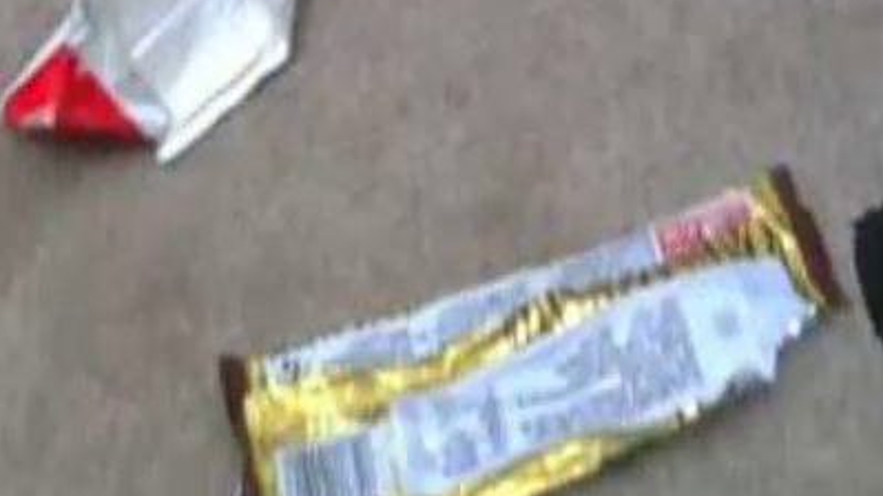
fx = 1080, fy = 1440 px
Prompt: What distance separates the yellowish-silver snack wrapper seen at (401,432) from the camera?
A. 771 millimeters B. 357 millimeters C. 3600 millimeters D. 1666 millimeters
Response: B

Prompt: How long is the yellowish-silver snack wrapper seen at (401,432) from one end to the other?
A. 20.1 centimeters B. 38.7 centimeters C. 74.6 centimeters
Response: A

